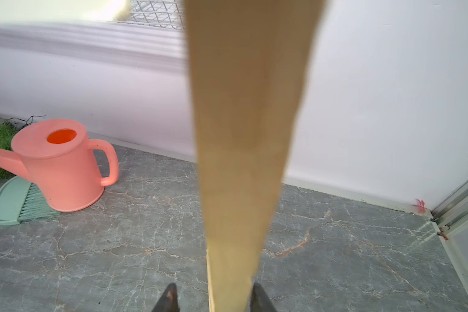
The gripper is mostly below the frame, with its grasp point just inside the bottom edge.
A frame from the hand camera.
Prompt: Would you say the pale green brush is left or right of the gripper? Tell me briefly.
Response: Going by the photo, left.

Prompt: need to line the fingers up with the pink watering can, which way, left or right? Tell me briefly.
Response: Left, no doubt.

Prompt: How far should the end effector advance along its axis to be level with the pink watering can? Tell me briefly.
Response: 20.3 cm.

